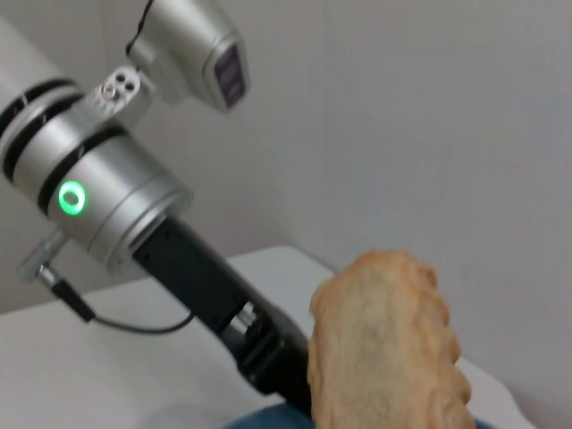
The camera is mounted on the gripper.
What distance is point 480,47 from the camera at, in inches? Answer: approximately 18.3 inches
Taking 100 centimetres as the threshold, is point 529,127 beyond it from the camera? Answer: no
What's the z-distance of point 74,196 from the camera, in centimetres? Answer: approximately 30.8 centimetres
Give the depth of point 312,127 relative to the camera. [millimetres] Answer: approximately 697 millimetres
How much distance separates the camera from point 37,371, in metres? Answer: approximately 0.539 metres
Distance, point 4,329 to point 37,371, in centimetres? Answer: approximately 10.5 centimetres
